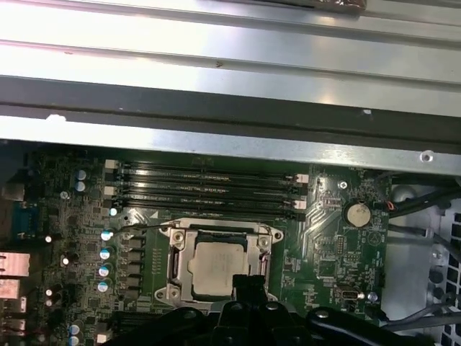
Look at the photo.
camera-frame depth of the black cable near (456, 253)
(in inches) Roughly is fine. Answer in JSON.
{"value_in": 10}
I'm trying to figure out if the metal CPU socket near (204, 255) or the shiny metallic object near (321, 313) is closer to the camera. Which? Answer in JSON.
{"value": "shiny metallic object"}
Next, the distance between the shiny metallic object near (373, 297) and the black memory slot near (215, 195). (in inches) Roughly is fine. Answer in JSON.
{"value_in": 6}
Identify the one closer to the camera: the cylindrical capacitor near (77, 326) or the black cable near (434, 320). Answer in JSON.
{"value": "black cable"}
